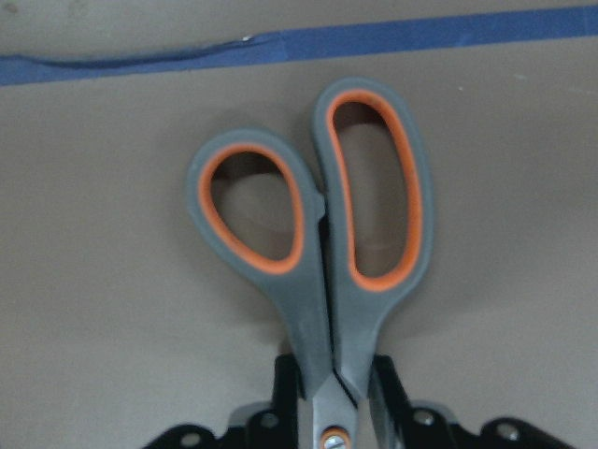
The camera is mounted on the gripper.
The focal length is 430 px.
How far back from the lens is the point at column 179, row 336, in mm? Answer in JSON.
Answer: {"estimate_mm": 154}
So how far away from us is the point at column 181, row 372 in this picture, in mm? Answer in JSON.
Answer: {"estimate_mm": 155}
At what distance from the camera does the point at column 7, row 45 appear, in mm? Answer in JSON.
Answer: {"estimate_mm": 141}
